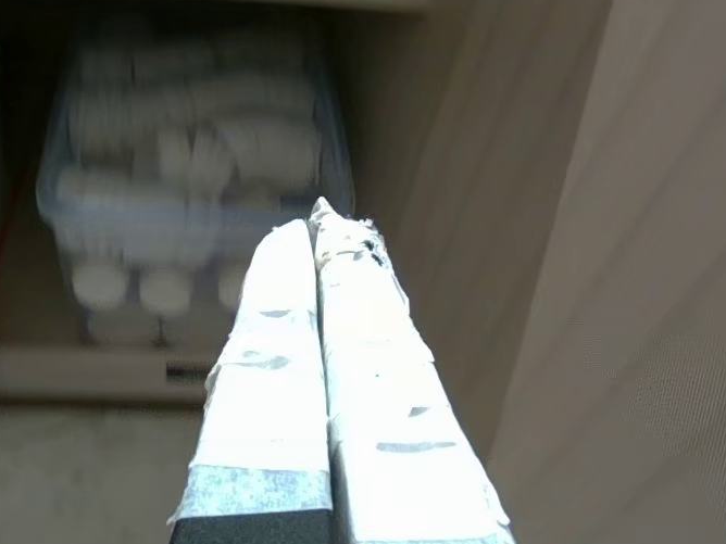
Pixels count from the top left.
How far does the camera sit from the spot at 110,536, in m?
0.70 meters
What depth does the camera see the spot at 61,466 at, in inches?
29 inches
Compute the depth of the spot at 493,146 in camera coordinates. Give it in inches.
18 inches
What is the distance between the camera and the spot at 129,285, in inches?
28 inches
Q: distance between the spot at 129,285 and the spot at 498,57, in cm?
44 centimeters
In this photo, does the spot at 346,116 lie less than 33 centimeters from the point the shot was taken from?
nope
